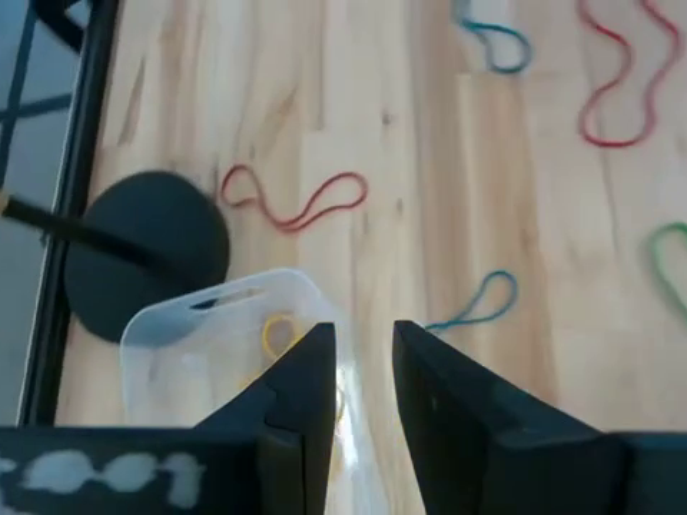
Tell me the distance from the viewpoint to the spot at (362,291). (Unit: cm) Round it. 34
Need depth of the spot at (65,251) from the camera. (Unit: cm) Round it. 41
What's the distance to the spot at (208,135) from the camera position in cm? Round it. 42
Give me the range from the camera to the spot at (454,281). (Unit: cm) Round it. 32
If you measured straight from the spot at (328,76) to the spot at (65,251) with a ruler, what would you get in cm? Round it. 29
